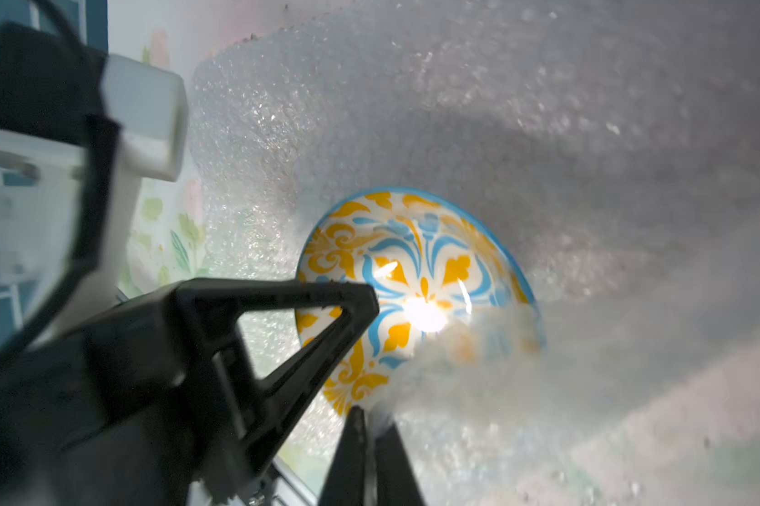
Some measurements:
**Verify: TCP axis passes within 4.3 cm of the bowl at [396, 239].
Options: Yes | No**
Yes

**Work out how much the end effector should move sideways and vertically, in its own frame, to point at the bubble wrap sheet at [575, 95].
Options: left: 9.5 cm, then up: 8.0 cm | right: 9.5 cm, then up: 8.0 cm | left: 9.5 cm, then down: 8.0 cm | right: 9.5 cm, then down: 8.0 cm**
right: 9.5 cm, then up: 8.0 cm

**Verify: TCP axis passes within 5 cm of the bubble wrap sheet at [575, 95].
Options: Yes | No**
No

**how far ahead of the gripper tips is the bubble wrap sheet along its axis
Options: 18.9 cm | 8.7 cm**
8.7 cm

